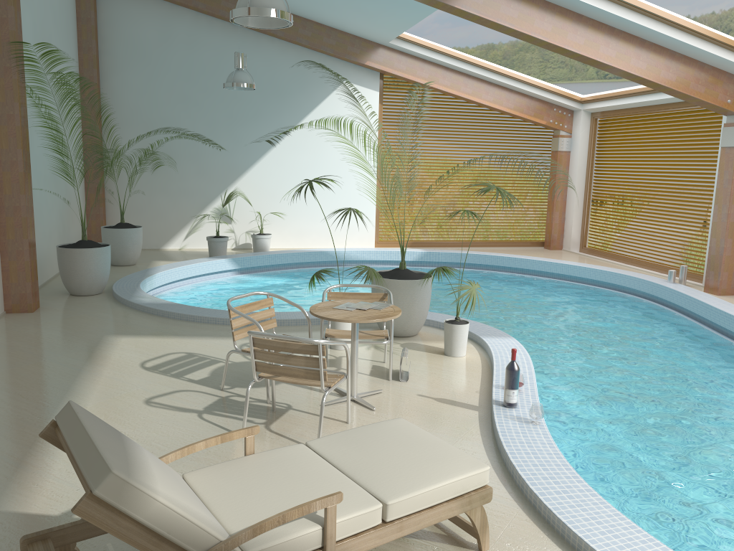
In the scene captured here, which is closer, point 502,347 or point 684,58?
point 502,347

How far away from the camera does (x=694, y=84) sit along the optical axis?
348 inches

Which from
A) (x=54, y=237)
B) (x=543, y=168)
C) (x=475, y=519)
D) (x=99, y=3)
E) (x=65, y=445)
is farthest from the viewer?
(x=543, y=168)

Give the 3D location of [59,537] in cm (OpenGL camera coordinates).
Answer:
(-124, -106, -257)

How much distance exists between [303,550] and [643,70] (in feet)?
27.2

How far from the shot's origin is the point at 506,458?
12.8ft

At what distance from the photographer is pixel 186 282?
10.6 metres

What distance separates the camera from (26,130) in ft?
23.8

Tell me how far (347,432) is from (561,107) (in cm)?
1216

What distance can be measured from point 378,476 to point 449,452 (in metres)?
0.43

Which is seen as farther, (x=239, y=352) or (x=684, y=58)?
(x=684, y=58)

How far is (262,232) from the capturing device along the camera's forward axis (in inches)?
498

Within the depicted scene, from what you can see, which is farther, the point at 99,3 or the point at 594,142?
the point at 594,142

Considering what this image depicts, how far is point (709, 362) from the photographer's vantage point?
7054 mm

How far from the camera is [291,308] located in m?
9.11

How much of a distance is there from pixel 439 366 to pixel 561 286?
6.22 meters

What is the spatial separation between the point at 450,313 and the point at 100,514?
7.38 meters

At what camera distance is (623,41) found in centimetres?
848

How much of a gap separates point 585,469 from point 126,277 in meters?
7.12

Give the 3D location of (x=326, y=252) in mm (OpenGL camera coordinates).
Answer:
(-805, 449, -12638)

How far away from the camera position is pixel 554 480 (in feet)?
11.8

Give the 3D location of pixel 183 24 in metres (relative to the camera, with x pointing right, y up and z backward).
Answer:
(-3.49, 4.76, -12.07)

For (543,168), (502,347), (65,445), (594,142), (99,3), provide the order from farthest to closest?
(543,168) > (594,142) > (99,3) > (502,347) > (65,445)
